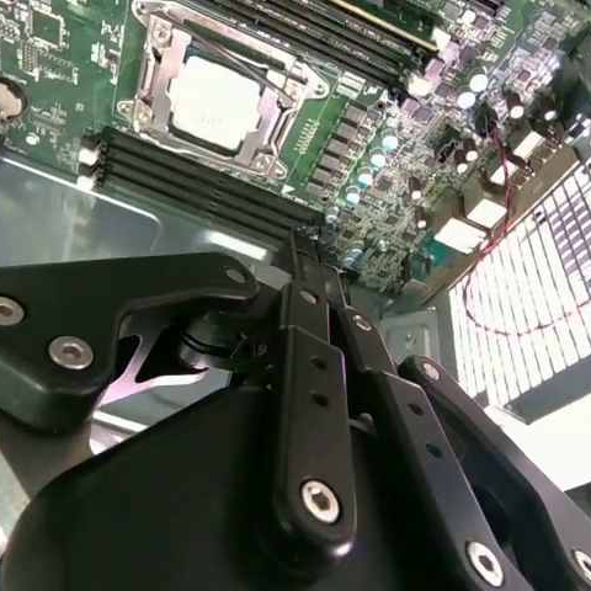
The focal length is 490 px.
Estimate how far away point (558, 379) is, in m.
0.19
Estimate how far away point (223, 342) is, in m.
0.11
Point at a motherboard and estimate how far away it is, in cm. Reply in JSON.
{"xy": [368, 113], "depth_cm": 25.3}
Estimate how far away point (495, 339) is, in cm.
23.3
